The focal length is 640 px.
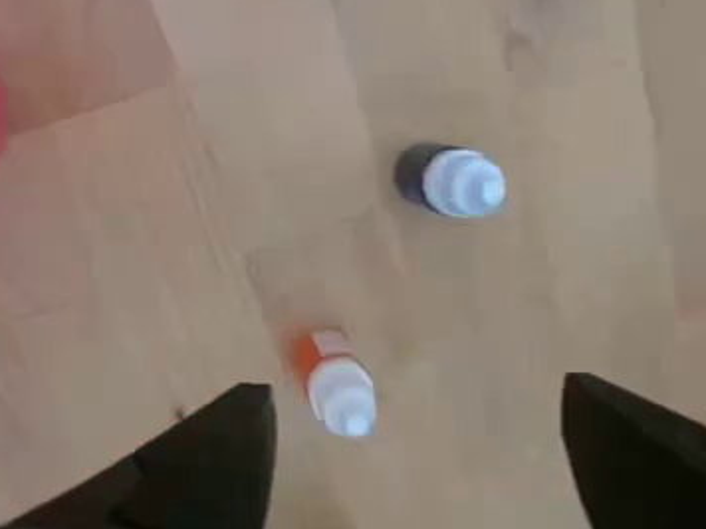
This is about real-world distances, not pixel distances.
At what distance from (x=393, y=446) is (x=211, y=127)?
0.403 ft

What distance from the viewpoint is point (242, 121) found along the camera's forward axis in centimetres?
18.6

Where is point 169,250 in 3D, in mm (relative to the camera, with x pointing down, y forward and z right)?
(-4, 189, -54)

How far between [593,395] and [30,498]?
0.177m

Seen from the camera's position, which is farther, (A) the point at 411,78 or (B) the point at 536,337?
(B) the point at 536,337

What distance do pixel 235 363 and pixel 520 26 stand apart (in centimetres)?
13.8

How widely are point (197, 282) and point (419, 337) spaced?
7.5 cm

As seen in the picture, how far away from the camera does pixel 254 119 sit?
7.35 inches

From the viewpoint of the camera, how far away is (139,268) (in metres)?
0.188

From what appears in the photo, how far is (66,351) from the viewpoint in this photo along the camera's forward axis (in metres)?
0.188

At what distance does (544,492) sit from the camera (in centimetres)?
24.5

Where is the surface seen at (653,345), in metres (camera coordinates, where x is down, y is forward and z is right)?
(0.031, 0.242, 0.115)

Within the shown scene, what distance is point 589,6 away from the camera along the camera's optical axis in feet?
0.671

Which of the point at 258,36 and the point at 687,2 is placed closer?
the point at 258,36

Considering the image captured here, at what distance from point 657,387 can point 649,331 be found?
0.97 inches

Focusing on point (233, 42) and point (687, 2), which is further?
point (687, 2)

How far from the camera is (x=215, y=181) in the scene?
0.616ft

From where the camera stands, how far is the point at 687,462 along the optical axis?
0.071 m

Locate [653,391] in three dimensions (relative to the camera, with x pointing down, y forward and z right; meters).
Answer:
(0.050, 0.247, 0.117)

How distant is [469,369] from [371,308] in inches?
1.72

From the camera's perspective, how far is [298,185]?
19.4 cm
